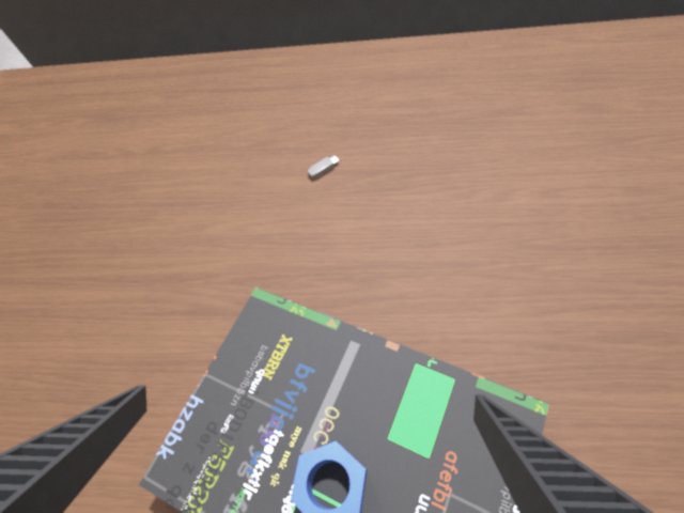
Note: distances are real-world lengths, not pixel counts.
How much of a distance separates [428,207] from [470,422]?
188 mm

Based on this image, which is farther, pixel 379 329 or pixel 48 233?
pixel 48 233

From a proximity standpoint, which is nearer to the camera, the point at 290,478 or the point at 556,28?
the point at 290,478

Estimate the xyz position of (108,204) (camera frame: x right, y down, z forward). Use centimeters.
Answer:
(-23.4, -5.2, 42.1)

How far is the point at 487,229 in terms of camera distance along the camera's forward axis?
0.360 m

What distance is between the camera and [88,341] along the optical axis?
1.142 feet

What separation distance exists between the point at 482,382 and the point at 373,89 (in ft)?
1.088

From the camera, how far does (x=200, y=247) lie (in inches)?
15.07

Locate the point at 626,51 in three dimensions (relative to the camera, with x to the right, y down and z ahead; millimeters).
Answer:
(304, -218, 448)

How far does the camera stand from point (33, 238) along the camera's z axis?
409mm

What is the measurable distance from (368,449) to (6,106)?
588 millimetres

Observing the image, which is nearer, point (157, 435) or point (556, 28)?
point (157, 435)

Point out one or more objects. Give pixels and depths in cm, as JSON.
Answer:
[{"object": "nut", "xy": [309, 471], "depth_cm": 23.8}, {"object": "book", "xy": [320, 399], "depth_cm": 27.6}, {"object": "plug", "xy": [322, 167], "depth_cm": 40.4}]

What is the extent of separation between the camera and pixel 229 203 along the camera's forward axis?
405 millimetres

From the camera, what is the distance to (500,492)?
0.240 metres

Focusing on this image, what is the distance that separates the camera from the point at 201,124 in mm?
464

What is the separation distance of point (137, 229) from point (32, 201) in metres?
0.132

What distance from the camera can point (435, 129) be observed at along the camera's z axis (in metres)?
0.423
